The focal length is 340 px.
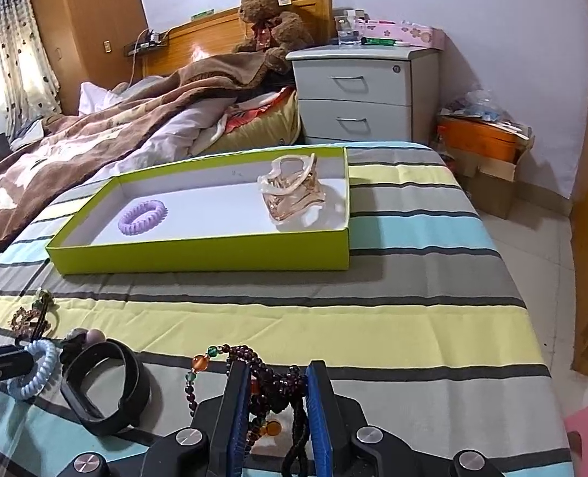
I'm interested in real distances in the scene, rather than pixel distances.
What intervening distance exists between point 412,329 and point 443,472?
0.410 feet

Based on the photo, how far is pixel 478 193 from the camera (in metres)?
1.08

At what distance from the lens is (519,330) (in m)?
0.16

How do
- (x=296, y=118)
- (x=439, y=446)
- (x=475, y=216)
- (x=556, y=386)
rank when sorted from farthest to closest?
(x=296, y=118), (x=556, y=386), (x=475, y=216), (x=439, y=446)

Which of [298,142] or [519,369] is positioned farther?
[298,142]

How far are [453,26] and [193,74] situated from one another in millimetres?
1006

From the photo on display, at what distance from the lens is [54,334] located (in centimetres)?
21.0

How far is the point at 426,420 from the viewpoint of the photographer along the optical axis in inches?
5.28

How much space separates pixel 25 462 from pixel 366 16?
1564mm

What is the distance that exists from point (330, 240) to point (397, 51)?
0.89m

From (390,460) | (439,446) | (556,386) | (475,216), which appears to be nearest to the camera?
(390,460)

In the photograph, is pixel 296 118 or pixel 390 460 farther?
pixel 296 118

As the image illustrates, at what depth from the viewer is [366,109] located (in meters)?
0.96

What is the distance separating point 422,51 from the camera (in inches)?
35.32

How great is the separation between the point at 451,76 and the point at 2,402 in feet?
4.87

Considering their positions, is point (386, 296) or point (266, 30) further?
point (266, 30)

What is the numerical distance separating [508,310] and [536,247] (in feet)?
3.40

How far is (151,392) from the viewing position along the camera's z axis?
0.16m

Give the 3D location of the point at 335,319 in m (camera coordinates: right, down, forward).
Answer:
(0.024, 0.048, 0.194)

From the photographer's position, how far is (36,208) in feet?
1.88

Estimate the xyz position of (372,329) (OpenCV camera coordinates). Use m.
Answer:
(0.045, 0.051, 0.183)

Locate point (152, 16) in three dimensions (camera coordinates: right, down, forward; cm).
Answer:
(-92.2, -158.9, 181.2)

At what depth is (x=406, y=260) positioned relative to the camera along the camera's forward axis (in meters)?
0.23
